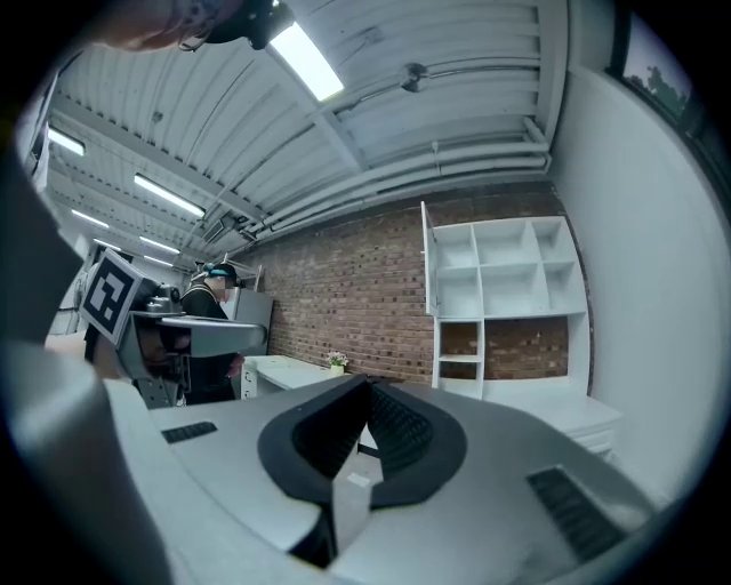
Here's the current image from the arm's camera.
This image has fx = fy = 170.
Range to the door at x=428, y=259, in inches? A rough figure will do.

Around 34 inches

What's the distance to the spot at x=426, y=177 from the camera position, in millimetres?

Around 1356 millimetres

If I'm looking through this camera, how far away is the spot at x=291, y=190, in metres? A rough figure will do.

Around 2.08 metres

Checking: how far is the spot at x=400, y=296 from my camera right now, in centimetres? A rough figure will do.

Around 151 centimetres

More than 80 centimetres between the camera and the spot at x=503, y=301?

Yes

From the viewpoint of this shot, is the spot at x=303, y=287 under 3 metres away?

Yes

